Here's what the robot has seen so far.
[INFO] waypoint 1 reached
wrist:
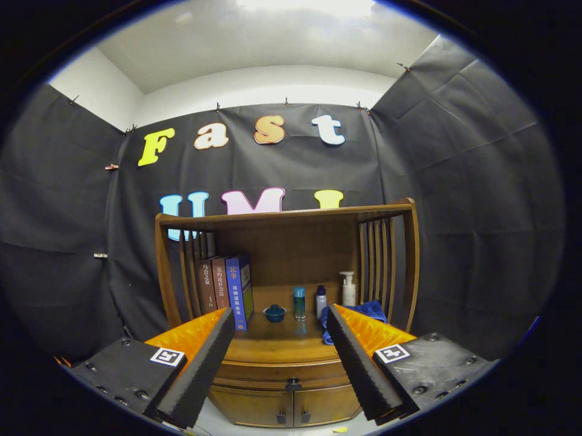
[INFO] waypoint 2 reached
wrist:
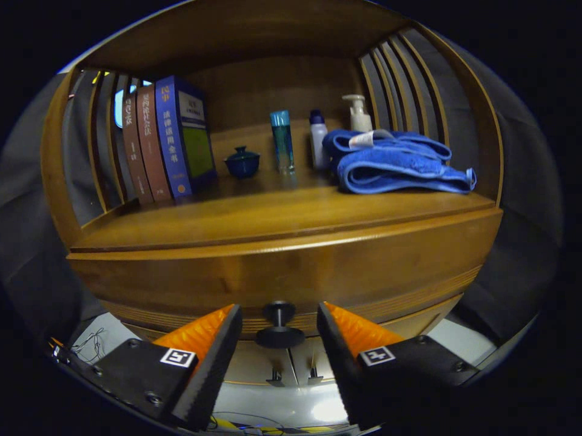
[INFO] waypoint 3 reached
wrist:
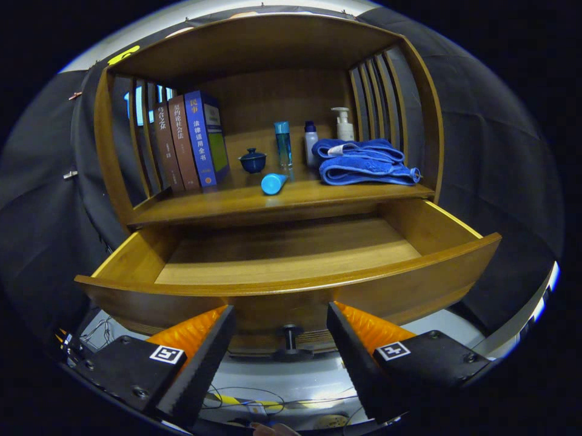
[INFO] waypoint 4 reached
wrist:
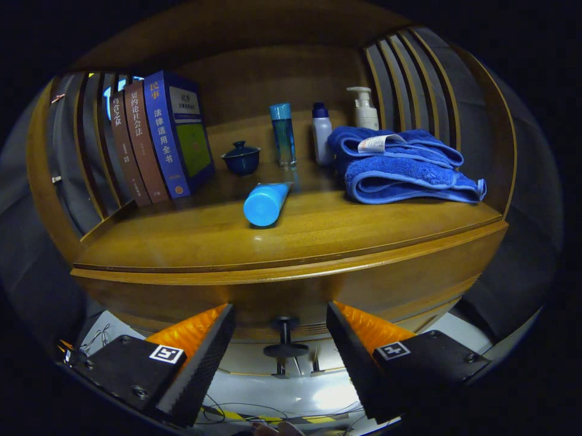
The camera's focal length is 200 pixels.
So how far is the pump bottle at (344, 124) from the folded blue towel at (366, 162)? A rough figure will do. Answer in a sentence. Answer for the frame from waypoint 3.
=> The straight-line distance between the pump bottle at (344, 124) and the folded blue towel at (366, 162) is 24 cm.
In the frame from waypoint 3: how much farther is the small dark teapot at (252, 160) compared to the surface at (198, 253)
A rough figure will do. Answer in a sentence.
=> The camera's distance to the small dark teapot at (252, 160) is greater than its distance to the surface at (198, 253) by 10 cm.
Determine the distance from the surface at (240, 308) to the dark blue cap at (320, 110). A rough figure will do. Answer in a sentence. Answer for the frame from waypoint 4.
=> The straight-line distance between the surface at (240, 308) and the dark blue cap at (320, 110) is 35 cm.
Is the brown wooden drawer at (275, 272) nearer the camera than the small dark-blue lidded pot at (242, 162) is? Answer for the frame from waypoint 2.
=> yes
